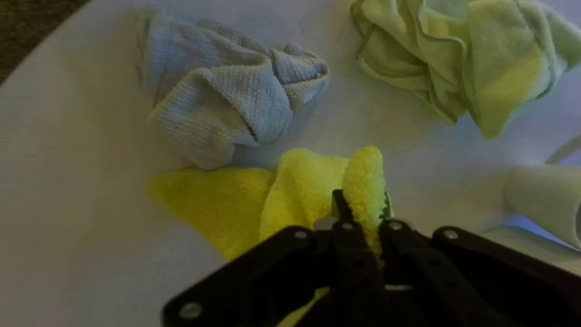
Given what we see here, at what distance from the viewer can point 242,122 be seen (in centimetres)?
31.4

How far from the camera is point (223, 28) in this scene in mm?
324

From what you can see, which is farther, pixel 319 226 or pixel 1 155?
pixel 1 155

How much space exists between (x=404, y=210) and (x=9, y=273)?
480 millimetres

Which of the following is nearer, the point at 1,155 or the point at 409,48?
the point at 409,48

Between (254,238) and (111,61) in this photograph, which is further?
(111,61)

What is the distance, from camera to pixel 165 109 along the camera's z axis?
314mm

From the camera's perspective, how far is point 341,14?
356 mm

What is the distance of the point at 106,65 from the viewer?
356 millimetres

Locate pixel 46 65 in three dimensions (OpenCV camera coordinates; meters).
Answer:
(-0.261, -0.107, 0.355)

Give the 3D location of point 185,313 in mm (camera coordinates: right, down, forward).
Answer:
(-27, 37, 83)

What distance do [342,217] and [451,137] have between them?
303mm

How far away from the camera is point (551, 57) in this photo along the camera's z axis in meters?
0.304

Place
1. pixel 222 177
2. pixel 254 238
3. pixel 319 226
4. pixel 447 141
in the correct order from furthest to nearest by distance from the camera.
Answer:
pixel 447 141 > pixel 222 177 > pixel 254 238 > pixel 319 226

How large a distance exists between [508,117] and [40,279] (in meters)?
0.546

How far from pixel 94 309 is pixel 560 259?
1.697ft

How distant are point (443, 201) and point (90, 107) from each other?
419mm

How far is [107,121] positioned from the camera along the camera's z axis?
14.49 inches

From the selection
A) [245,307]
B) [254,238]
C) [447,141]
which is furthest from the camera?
[447,141]

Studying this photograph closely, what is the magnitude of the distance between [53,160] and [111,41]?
5.89 inches

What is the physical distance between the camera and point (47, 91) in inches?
14.18

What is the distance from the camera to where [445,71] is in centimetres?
33.3

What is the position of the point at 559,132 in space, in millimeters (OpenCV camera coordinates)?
(316, -39, 393)
